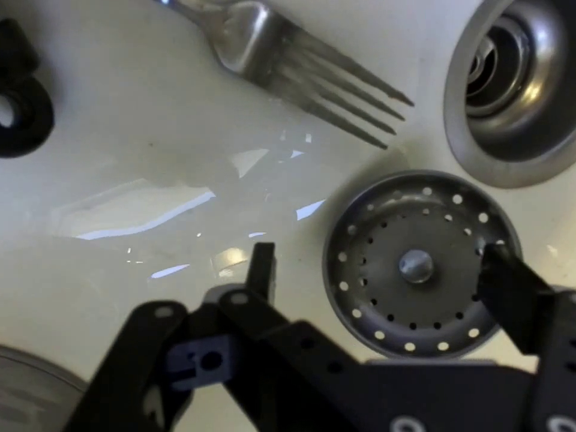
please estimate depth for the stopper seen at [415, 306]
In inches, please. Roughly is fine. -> 8 inches
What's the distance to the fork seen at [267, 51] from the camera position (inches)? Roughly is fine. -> 6 inches
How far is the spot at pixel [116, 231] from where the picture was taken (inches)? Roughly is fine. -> 7 inches
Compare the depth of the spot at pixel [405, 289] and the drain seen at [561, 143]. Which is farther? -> the drain seen at [561, 143]
